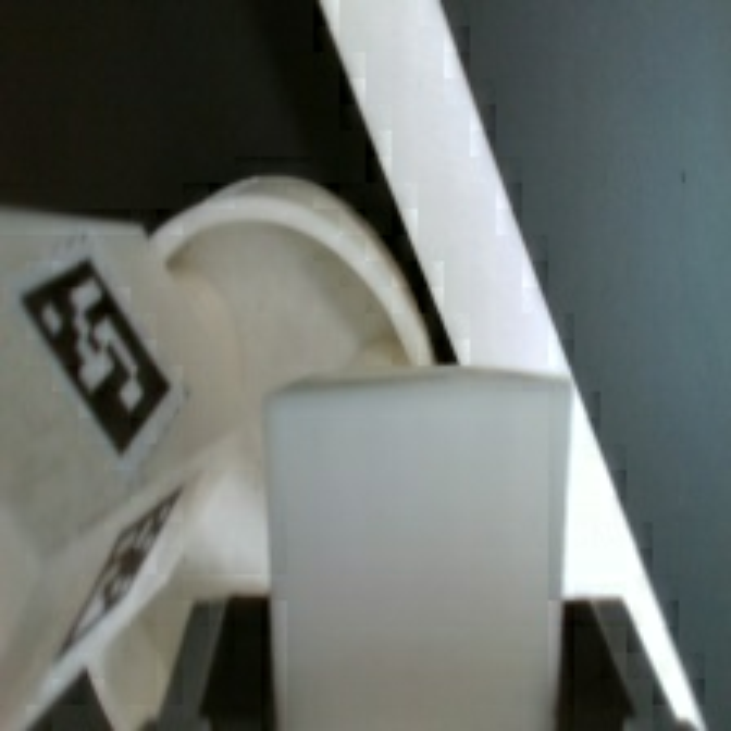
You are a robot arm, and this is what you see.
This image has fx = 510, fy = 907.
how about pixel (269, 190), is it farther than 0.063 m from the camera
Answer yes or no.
Yes
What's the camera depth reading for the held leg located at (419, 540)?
0.067 m
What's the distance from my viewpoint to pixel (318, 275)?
0.139 m
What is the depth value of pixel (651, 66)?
0.140 m
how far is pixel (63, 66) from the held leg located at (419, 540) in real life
0.129 m
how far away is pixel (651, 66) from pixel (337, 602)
0.124 m
